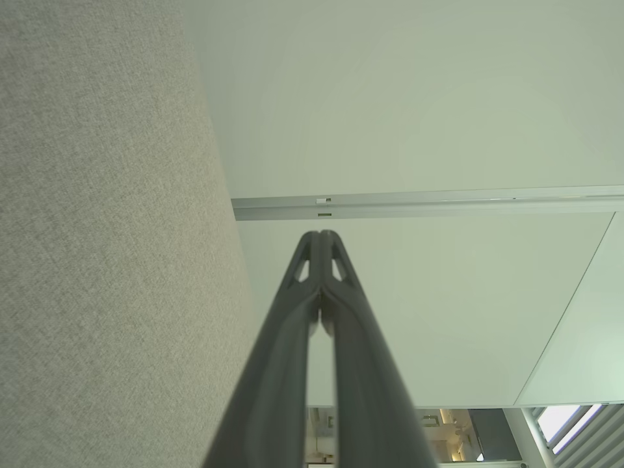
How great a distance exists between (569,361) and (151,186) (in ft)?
4.268

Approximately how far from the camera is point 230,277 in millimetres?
422

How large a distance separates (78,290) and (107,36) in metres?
0.164

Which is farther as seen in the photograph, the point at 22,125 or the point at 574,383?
the point at 574,383

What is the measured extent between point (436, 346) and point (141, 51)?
1076 mm

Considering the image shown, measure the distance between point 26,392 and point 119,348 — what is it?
0.062 meters

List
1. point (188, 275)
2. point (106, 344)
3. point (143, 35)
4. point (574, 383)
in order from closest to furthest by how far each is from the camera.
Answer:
point (106, 344) → point (143, 35) → point (188, 275) → point (574, 383)

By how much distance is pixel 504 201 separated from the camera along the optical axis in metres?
0.715

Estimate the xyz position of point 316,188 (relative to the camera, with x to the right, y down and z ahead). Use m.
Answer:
(0.013, -0.108, 0.752)

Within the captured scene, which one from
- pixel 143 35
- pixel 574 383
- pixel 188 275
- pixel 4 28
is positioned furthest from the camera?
pixel 574 383

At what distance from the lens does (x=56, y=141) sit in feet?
0.532

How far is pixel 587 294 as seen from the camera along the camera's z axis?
0.843 metres

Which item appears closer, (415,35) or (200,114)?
(200,114)

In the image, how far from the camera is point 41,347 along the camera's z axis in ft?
0.508

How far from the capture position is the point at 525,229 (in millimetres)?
755

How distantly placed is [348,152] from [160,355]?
0.553 metres

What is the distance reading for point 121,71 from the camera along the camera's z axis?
211 mm

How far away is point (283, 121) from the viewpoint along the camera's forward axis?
66.5cm

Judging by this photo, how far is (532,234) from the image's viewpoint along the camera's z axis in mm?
760

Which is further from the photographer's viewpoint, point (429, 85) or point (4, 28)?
point (429, 85)

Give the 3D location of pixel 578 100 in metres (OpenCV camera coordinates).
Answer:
(0.501, -0.251, 0.573)

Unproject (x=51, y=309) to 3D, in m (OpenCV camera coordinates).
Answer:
(-0.135, 0.039, 0.160)

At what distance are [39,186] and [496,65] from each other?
679 millimetres
